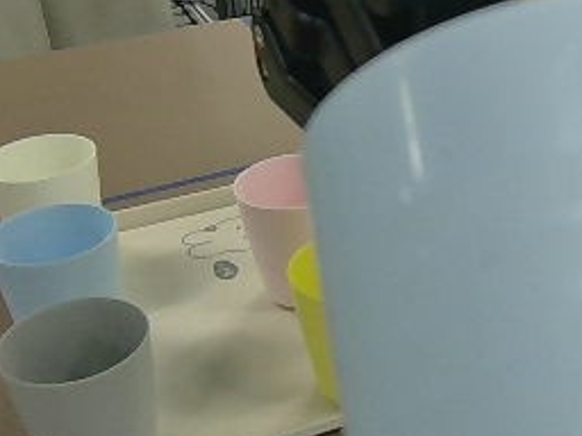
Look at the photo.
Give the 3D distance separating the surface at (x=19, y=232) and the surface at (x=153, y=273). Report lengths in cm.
Looks like 12.2 centimeters.
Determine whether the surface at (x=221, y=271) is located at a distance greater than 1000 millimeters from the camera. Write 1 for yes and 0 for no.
0
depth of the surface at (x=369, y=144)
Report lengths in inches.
The surface at (x=369, y=144) sits about 5.0 inches away.
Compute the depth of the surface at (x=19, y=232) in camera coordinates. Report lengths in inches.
Maybe 26.4 inches.
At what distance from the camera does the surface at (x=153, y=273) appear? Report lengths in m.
0.769 meters from the camera.
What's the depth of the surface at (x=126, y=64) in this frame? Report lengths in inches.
Around 45.6 inches.
